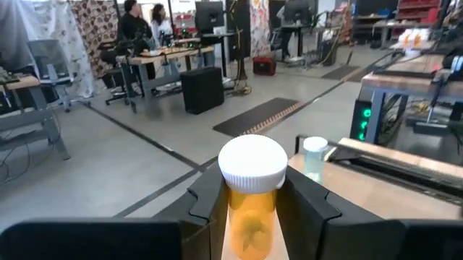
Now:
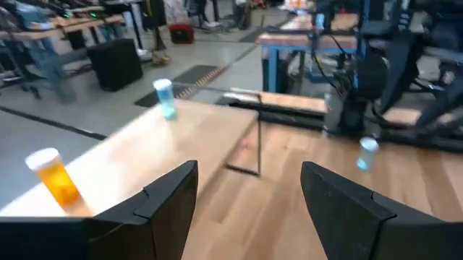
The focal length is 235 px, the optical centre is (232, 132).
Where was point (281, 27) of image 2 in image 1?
[389, 68]
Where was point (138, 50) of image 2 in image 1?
[223, 78]
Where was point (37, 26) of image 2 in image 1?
[147, 53]
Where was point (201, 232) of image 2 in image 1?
out of view
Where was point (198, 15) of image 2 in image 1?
[281, 49]
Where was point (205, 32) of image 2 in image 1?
[286, 65]
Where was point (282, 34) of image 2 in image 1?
[394, 76]
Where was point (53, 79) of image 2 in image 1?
[149, 97]
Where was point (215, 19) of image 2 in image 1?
[298, 54]
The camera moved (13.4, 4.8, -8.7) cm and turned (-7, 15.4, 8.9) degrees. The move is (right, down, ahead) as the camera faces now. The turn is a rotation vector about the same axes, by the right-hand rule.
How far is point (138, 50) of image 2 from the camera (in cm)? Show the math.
In image 1: (223, 78)
Lens distortion: small
With the camera's turn undone = (223, 78) rotated by (7, -15.4, -8.9) degrees = (144, 50)
Shift in x = 144 - 138 = 6 px, too small to triangulate
Depth by eye ≈ 396.8 cm
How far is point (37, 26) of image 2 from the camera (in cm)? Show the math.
In image 1: (147, 53)
Lens distortion: small
With the camera's turn undone = (147, 53) rotated by (7, -15.4, -8.9) degrees = (41, 26)
Shift in x = 41 - 37 = 4 px, too small to triangulate
Depth by eye ≈ 254.0 cm
